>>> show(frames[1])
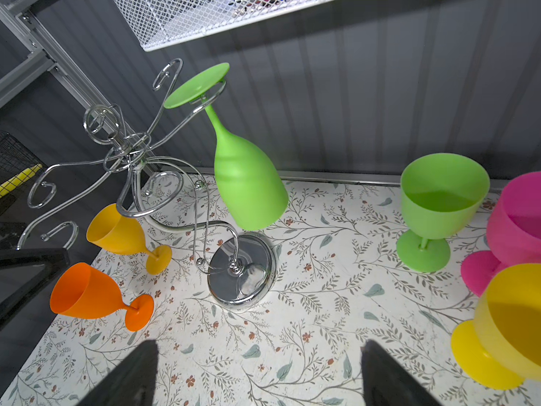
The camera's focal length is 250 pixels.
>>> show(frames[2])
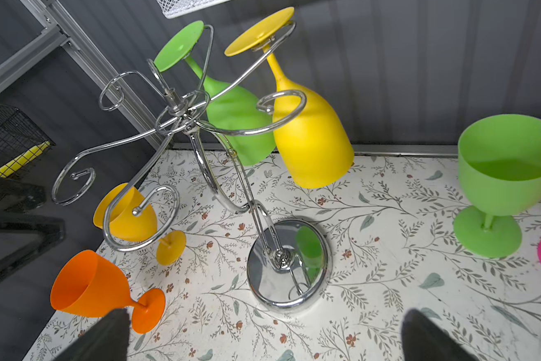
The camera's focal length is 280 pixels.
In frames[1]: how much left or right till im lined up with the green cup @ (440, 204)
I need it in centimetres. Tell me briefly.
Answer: Something like 25.7 cm right.
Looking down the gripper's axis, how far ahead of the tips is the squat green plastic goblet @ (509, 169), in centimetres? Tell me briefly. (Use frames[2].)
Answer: Around 22.2 cm to go.
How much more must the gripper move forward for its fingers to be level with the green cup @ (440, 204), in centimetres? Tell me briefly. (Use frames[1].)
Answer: Estimated 24.5 cm.
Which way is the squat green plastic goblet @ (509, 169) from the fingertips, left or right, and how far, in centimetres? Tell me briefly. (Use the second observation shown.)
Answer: For the squat green plastic goblet @ (509, 169): 28.8 cm right.
